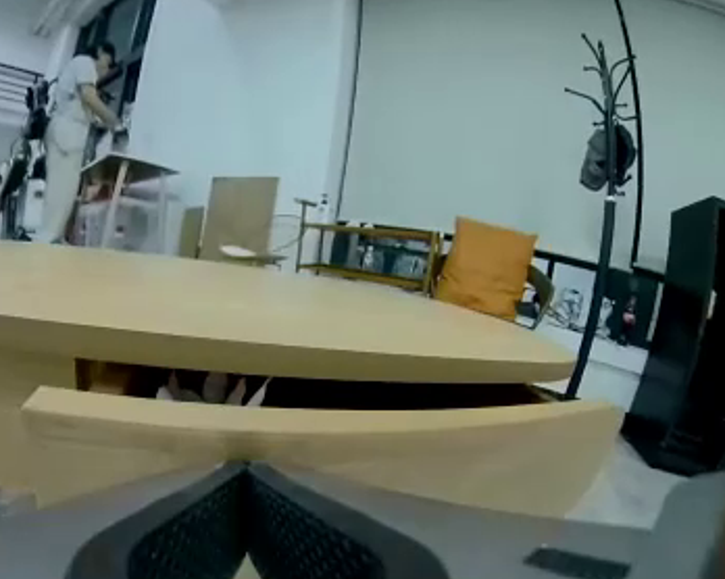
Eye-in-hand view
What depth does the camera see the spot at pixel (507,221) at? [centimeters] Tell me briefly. The distance between the lens and the spot at pixel (507,221) is 181.6 cm.
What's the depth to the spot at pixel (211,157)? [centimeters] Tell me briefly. The z-distance from the camera to the spot at pixel (211,157) is 222.4 cm.
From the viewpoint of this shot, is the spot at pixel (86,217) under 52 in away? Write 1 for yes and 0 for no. 0
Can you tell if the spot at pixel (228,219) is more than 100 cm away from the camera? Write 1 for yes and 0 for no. 1
